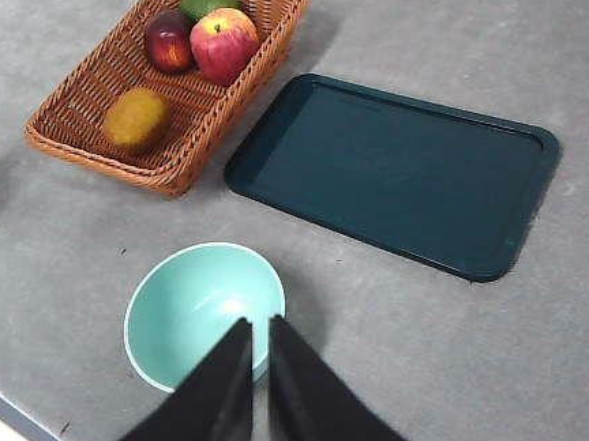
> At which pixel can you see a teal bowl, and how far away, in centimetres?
(207, 306), 49 cm
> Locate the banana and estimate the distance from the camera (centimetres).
no banana visible
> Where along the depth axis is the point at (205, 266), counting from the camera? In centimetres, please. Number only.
48
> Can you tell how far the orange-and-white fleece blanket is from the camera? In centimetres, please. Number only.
no orange-and-white fleece blanket in this image
